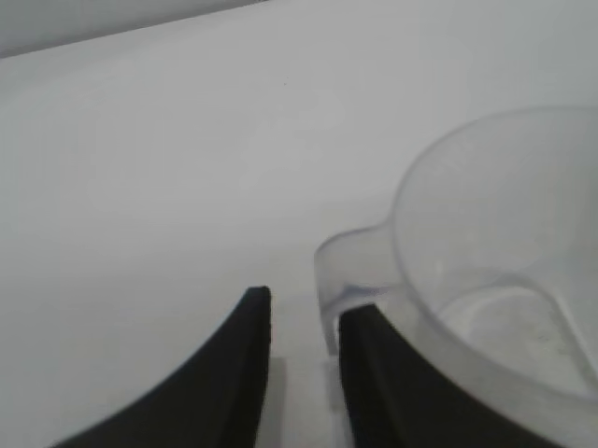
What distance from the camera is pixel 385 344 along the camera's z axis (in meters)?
0.091

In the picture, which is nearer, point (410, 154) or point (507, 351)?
point (507, 351)

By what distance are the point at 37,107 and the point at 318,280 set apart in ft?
0.741

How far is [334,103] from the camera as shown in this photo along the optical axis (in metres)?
0.253

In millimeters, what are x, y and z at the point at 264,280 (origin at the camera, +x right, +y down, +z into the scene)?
(-15, 26, 185)

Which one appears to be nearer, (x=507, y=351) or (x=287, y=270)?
(x=507, y=351)

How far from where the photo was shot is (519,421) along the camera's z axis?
0.137 metres

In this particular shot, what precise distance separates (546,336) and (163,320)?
0.131 meters

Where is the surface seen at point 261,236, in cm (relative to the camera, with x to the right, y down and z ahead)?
(-1.8, 1.0, 20.0)

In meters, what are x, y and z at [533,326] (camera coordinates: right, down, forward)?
(0.072, 0.036, 0.153)

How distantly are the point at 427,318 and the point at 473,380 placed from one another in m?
0.023

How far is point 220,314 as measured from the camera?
178mm

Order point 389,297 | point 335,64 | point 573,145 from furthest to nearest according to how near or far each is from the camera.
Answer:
1. point 335,64
2. point 573,145
3. point 389,297

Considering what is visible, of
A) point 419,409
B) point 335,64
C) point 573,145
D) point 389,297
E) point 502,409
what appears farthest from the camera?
point 335,64

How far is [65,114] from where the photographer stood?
28.9 centimetres

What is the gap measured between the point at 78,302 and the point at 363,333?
0.141 metres

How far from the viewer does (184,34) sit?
33.3 cm

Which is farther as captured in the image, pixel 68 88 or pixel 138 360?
pixel 68 88

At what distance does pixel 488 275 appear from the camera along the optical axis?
167 millimetres

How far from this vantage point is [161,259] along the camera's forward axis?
7.91 inches

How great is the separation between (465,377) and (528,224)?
66 millimetres

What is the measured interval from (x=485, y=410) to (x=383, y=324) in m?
0.030

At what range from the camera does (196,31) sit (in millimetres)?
332
